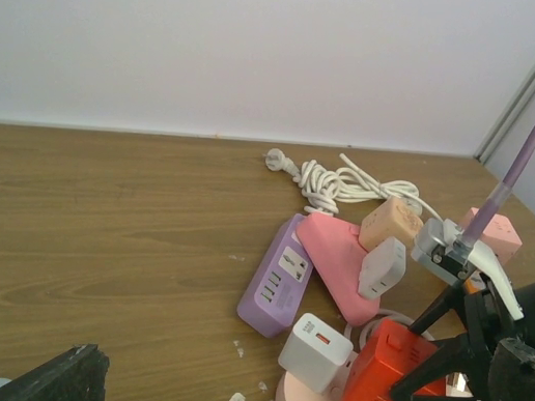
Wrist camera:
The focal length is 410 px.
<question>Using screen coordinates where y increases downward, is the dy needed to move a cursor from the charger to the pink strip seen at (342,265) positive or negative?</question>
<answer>Negative.</answer>
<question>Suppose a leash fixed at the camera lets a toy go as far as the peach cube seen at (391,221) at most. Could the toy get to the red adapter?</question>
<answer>Yes.</answer>
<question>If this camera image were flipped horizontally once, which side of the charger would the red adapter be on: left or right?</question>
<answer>Left.</answer>
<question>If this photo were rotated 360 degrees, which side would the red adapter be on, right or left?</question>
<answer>Right.</answer>
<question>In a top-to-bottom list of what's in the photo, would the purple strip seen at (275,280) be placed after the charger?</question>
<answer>No.</answer>
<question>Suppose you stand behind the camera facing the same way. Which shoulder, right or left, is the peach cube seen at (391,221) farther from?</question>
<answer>Left.</answer>
